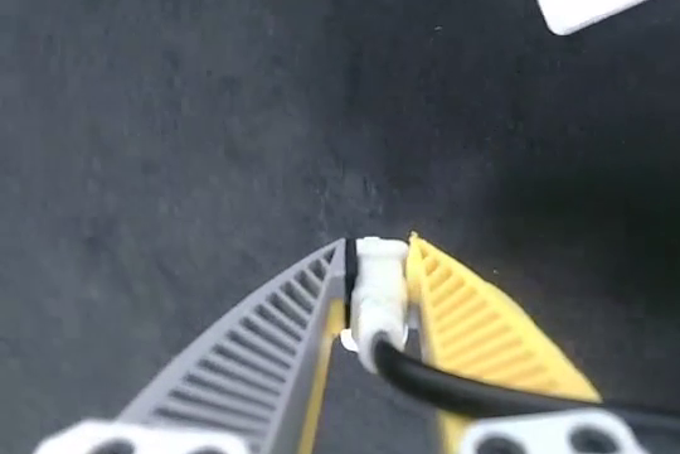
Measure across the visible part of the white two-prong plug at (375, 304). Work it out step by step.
Actual size: about 1.2 cm
Edge pixels: (350, 301), (407, 309)
Apparent size = sqrt((407 - 350)^2 + (309 - 301)^2) = 58 px
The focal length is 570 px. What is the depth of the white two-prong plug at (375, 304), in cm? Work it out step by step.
Depth = focal length * actual size / apparent size = 570 * 1.2 / 58 = 11.8 cm
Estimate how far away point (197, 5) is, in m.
0.171
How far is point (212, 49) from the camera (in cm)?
17.1
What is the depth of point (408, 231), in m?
0.165
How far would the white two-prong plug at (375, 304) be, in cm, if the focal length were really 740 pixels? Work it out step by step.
Depth = focal length * actual size / apparent size = 740 * 1.2 / 58 = 15.3 cm
